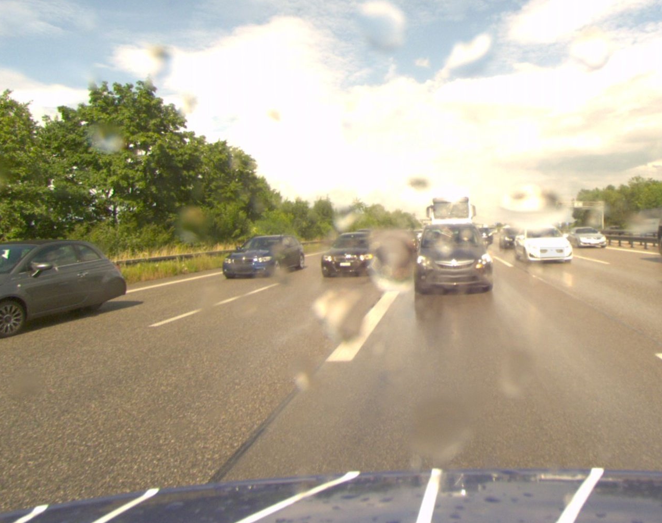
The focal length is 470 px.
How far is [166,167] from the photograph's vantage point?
28.9 meters

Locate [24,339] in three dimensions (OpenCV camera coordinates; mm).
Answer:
(-4788, 1227, 9224)

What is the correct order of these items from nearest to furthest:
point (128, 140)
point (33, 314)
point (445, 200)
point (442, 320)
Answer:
point (442, 320)
point (33, 314)
point (128, 140)
point (445, 200)

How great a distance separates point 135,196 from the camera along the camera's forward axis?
939 inches

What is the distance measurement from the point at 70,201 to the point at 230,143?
2005 centimetres

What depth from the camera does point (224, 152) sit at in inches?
1670

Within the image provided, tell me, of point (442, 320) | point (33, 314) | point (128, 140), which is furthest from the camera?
point (128, 140)

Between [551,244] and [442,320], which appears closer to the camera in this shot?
[442,320]

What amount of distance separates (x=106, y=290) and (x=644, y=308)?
10380mm

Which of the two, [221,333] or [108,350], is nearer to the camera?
[108,350]

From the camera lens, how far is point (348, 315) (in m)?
9.20

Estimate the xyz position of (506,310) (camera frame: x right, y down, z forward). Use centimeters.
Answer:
(345, 97, 877)

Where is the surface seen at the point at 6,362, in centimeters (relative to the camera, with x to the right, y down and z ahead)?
(-419, 133, 770)

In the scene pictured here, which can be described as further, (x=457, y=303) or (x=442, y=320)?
(x=457, y=303)

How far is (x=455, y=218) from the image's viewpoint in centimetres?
2765

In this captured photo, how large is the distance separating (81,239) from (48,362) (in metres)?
15.0

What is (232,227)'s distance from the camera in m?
33.1

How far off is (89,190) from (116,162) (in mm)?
3034

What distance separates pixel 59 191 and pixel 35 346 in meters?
21.5

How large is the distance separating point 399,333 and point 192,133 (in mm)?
19774

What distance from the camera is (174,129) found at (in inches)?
1012

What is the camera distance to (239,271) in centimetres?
1646

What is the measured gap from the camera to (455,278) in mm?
10378
